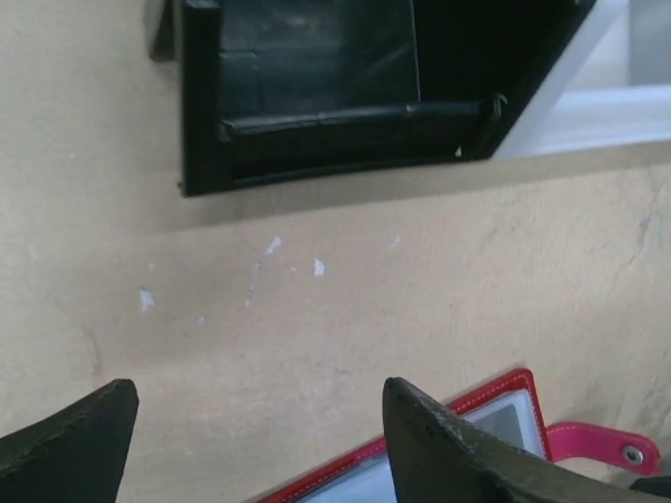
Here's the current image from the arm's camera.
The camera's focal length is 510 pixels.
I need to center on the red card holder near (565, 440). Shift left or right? right
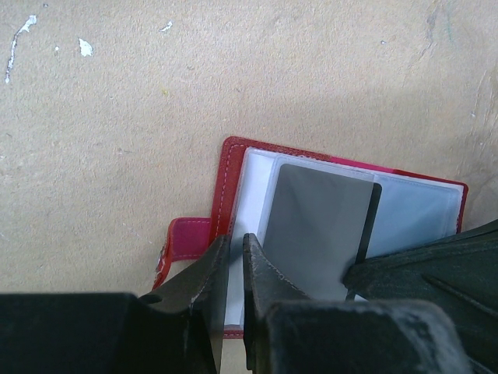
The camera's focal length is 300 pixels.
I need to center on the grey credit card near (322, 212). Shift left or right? right
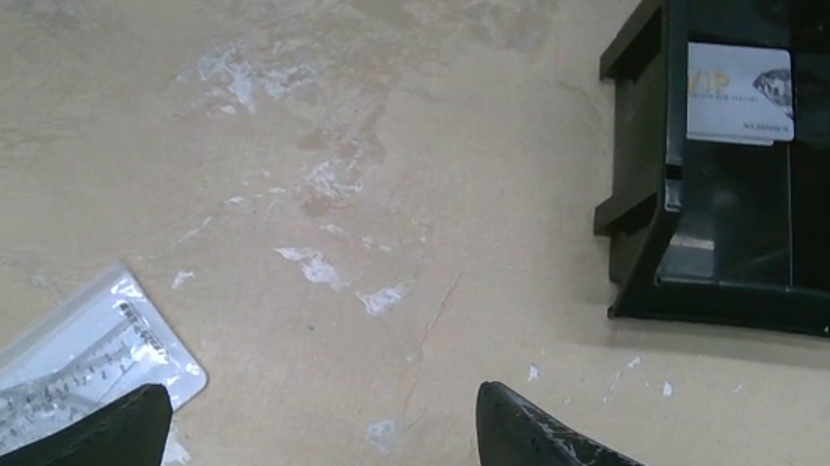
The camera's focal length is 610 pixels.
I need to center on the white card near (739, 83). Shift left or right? right
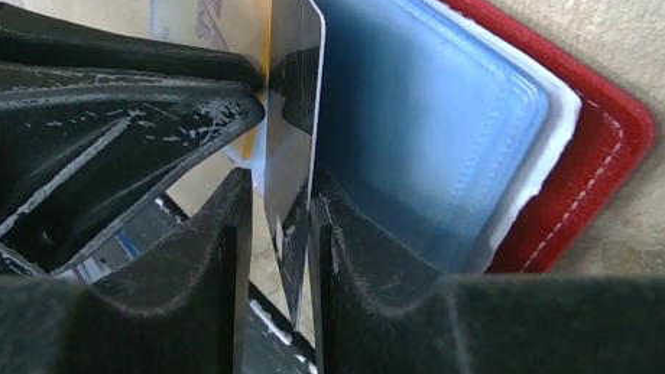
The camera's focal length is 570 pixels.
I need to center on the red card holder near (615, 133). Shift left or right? right
